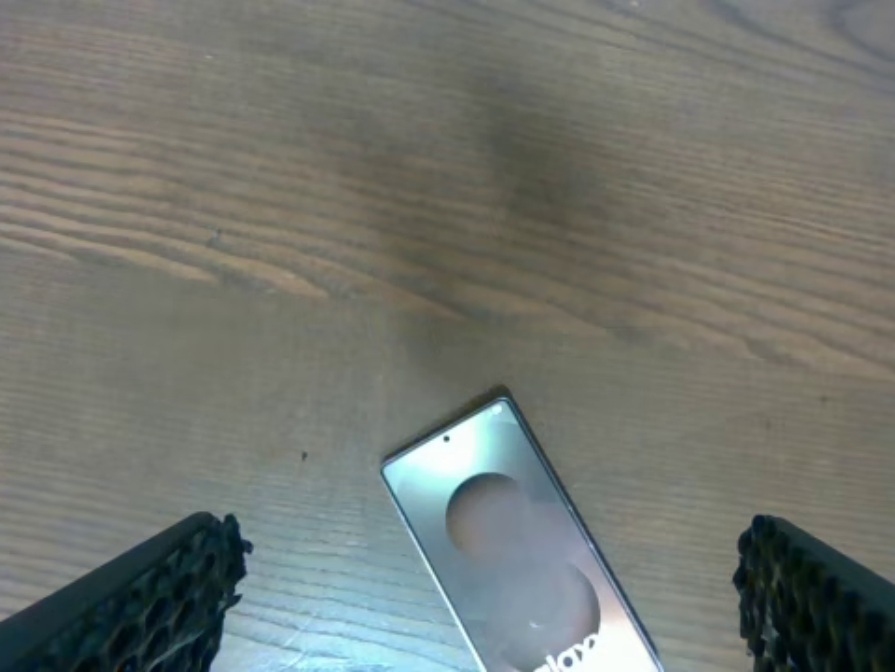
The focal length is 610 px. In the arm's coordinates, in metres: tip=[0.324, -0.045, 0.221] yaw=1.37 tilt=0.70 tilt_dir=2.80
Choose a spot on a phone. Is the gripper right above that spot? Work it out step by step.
Phone: pixel (547, 618)
Spot straight below the gripper: (439, 504)
Gap right in the picture ≈ 0.056 m
Gap up in the picture ≈ -0.057 m
Picture right, in the arm's axes = (cos(yaw), sin(yaw)) = (cos(1.37), sin(1.37)) = (0.199, 0.980)
Picture up, in the arm's axes = (-sin(yaw), cos(yaw)) = (-0.980, 0.199)
Move = gap right × picture right + gap up × picture up = 0.056 × (0.199, 0.980) + (-0.057) × (-0.980, 0.199) = (0.067, 0.044) m
Goal = tip + move = (0.324, -0.045) + (0.067, 0.044) = (0.391, -0.001) m
Length of the move = √(0.067² + 0.044²) = 0.080 m
Lined up (within 0.02 m)? 0.080 ≥ 0.02, so no
